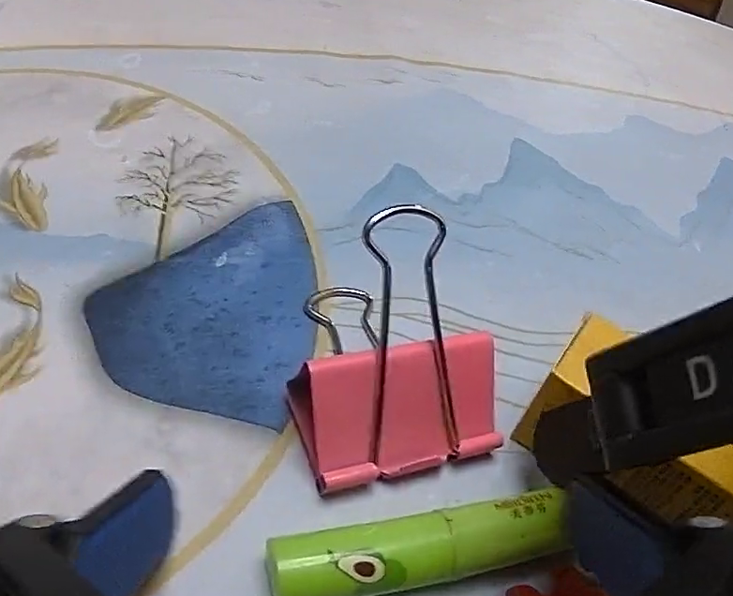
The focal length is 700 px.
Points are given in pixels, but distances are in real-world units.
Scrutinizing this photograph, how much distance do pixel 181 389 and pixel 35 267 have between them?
67 mm

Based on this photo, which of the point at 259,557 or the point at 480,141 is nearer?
the point at 259,557

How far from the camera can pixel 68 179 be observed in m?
0.236

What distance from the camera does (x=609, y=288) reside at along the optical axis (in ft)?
0.827

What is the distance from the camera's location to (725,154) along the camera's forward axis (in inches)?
14.00

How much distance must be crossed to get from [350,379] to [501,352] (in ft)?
0.221

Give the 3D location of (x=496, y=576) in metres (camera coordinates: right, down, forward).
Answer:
(0.033, 0.070, 0.165)

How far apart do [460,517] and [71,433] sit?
0.101 meters

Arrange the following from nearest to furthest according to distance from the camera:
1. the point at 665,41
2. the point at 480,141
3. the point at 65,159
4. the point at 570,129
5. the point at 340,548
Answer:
the point at 340,548 < the point at 65,159 < the point at 480,141 < the point at 570,129 < the point at 665,41

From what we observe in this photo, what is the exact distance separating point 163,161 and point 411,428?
143 mm

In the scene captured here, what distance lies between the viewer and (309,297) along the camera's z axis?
0.716 feet

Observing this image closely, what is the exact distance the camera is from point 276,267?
0.739 ft

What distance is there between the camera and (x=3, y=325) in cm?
18.8

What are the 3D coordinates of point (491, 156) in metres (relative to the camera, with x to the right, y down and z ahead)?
(0.054, -0.061, 0.295)

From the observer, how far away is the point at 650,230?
0.284 meters

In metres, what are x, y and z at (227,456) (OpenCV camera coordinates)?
(-0.036, 0.041, 0.176)

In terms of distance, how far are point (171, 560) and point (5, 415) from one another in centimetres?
6.1

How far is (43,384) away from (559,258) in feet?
0.604

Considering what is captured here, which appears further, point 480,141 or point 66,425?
point 480,141

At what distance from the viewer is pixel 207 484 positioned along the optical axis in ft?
0.555

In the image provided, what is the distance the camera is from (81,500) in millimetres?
158

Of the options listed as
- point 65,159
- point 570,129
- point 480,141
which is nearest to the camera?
point 65,159

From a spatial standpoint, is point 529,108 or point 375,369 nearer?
point 375,369
